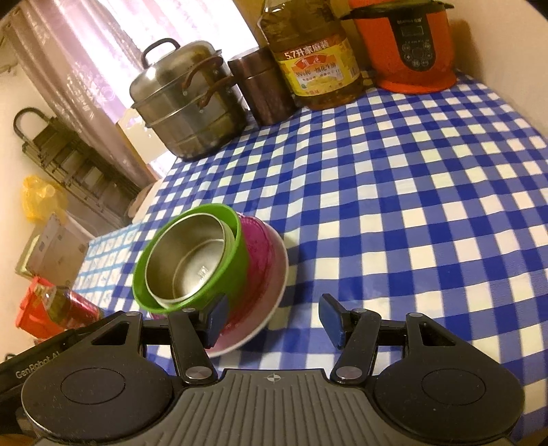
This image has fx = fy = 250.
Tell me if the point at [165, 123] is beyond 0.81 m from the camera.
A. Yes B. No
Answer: B.
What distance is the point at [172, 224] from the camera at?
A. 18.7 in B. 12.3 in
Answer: B.
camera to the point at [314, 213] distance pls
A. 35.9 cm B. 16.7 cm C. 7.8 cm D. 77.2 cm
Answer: A.
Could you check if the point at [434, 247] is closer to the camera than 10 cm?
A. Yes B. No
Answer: B.
